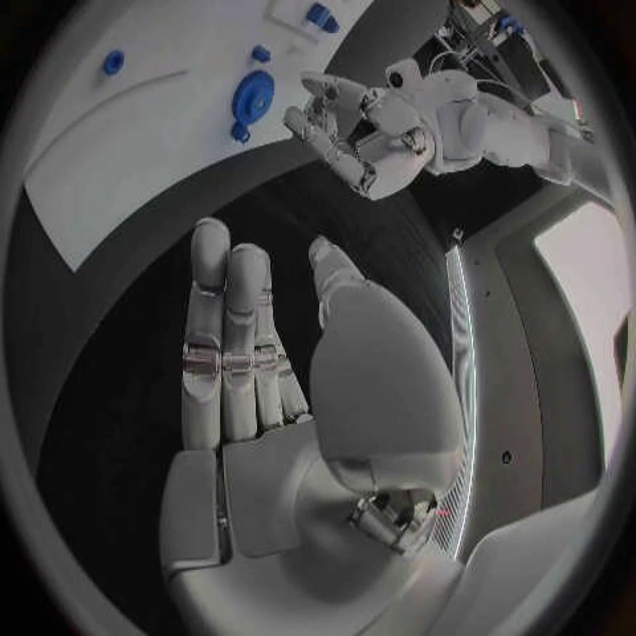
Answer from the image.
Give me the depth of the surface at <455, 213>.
6.6 feet
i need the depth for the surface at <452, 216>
6.7 feet
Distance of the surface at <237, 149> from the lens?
0.7 feet
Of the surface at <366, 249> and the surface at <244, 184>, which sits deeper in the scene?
the surface at <366, 249>
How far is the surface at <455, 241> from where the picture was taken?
7.6 feet
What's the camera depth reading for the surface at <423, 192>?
6.8 feet
